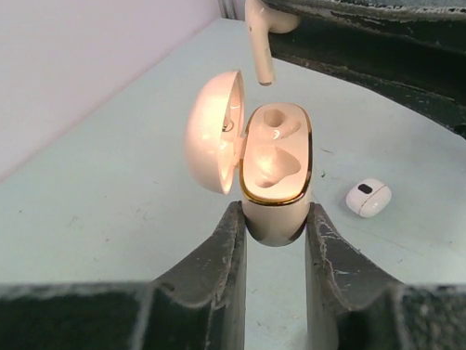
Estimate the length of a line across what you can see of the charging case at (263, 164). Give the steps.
Actual size: about 4.2 cm
Edges: (188, 119), (309, 192)
Size in the image = sqrt((309 - 188)^2 + (192 - 119)^2) = 141 px
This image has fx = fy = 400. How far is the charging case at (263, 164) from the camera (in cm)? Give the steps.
Depth = focal length * actual size / size in the image = 400 * 4.2 / 141 = 11.9 cm
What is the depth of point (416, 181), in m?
0.525
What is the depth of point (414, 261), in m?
0.444
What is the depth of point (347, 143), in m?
0.592
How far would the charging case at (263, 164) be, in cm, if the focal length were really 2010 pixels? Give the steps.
Depth = focal length * actual size / size in the image = 2010 * 4.2 / 141 = 59.9 cm
